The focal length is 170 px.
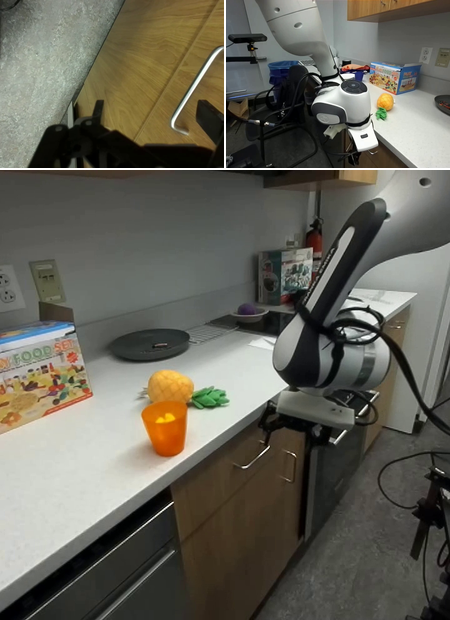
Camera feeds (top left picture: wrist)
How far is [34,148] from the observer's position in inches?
38.97

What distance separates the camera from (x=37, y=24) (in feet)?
2.639

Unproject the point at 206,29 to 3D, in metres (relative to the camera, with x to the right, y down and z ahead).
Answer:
(0.142, -0.081, 0.254)

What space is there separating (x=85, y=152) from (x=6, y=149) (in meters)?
1.059

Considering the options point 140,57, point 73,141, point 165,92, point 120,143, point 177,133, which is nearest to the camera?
point 120,143

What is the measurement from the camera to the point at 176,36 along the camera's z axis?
1.043ft

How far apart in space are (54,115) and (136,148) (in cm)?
94.2

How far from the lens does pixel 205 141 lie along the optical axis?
0.189 m

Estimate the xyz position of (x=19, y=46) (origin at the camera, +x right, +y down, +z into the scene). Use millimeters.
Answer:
(-433, -177, 816)

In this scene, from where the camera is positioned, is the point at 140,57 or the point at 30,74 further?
the point at 30,74

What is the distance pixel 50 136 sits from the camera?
3.96 inches

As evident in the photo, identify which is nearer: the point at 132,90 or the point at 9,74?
the point at 132,90

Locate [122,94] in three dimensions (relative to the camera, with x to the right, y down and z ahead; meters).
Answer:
(0.027, 0.025, 0.424)

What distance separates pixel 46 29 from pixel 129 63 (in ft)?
1.774

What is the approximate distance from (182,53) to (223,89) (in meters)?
0.107

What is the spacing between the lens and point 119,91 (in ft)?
1.470

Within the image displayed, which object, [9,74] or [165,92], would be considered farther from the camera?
[9,74]

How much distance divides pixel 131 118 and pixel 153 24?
247mm

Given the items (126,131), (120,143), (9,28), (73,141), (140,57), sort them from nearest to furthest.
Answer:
1. (120,143)
2. (73,141)
3. (126,131)
4. (140,57)
5. (9,28)

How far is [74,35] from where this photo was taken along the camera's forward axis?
33.67 inches

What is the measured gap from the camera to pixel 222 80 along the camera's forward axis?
0.647ft

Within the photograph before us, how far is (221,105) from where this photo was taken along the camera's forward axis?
0.188 meters

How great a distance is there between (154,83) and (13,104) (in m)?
0.821
